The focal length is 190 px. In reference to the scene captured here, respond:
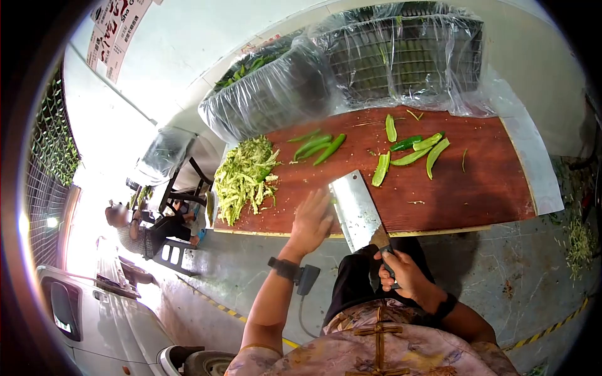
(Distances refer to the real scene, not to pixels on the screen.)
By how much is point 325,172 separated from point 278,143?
0.257 meters

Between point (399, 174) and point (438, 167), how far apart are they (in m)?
0.097

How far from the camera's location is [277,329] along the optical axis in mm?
313

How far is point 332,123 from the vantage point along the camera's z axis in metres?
0.584

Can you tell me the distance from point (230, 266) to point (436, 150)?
1627mm

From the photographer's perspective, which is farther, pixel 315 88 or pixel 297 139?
pixel 297 139

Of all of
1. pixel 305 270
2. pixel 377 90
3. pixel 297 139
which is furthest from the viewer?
pixel 297 139

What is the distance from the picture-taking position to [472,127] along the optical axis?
37.4cm

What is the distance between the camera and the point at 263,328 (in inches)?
11.70

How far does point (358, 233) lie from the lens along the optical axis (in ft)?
1.339

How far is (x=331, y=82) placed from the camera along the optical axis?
51.2 centimetres

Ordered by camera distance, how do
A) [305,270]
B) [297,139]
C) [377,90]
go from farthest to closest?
[297,139]
[377,90]
[305,270]

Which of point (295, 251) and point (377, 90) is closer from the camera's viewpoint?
point (295, 251)

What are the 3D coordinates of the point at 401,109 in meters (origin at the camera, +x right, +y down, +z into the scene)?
(0.248, -0.267, 0.494)

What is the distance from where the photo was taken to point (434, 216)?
35.2cm

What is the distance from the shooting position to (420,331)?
235 millimetres

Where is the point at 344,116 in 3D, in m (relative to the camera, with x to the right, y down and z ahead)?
(0.085, -0.269, 0.586)

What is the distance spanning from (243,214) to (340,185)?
1.069 feet

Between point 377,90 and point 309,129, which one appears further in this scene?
point 309,129

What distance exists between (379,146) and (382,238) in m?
0.243

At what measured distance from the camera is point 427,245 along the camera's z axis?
969 mm

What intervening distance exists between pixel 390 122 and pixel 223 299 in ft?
5.462

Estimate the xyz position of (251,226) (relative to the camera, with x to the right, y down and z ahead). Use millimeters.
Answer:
(-199, 81, 551)
